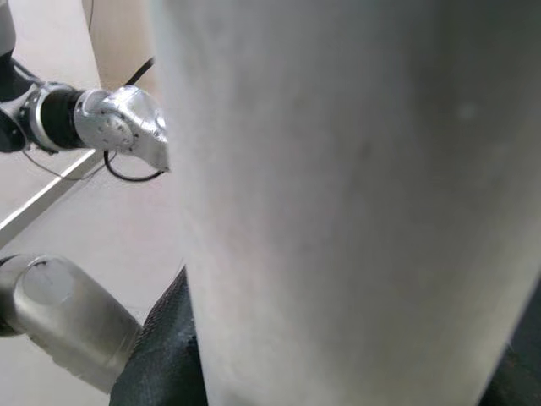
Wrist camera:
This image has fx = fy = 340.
how far away is the spot at pixel column 352, row 237 from the camera in this shot
I need it in centimeters. Answer: Roughly 4.6 centimetres
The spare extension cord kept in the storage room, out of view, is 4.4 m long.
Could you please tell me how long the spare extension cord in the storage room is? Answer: The spare extension cord is 4.4 m long.
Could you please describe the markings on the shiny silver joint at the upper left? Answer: It has small round dots, like holes or screws, on its surface.
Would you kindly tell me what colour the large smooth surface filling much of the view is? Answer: Grey
Distance between the spot at pixel column 259, row 334 and the spot at pixel column 355, row 204 please
I need it in centimeters. Answer: Roughly 2.8 centimetres
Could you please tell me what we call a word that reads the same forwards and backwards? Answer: A palindrome
Determine whether the spot at pixel column 355, row 204 or the spot at pixel column 110, row 139 is closer to the camera. Answer: The spot at pixel column 355, row 204
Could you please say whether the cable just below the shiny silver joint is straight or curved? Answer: The cable is curved.
